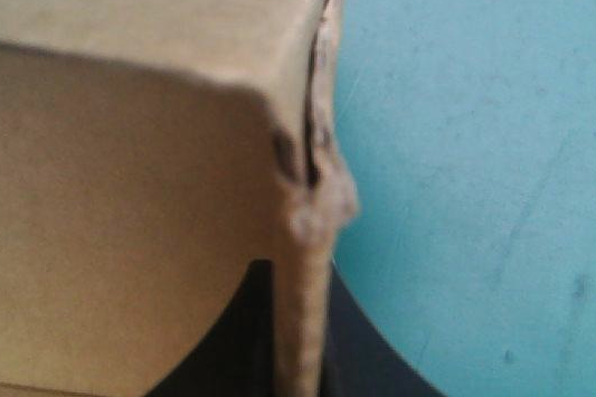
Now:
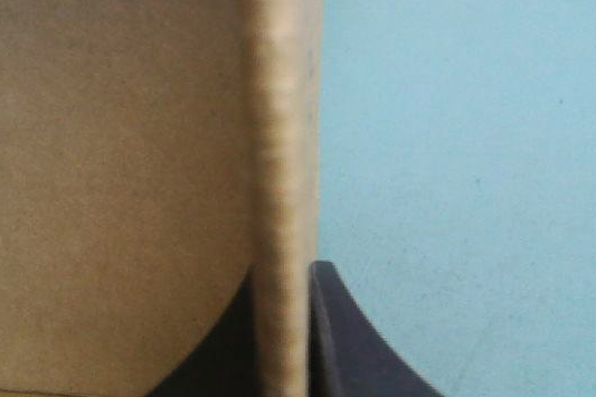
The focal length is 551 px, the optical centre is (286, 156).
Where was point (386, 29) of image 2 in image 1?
out of view
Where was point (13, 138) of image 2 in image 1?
out of view
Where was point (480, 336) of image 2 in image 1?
[544, 171]
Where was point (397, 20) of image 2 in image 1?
out of view
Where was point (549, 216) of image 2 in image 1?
out of view
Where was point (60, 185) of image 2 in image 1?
out of view
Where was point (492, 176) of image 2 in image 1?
out of view
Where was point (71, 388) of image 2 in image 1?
out of view
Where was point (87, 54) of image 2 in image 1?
out of view
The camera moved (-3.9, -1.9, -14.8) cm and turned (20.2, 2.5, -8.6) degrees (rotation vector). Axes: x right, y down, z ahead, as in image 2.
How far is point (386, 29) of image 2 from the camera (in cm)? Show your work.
Match in image 1: out of view, so can't triangulate
Estimated depth ≈ 42.1 cm
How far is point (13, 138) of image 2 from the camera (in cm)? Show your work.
Match in image 1: out of view, so can't triangulate
Estimated depth ≈ 16.4 cm
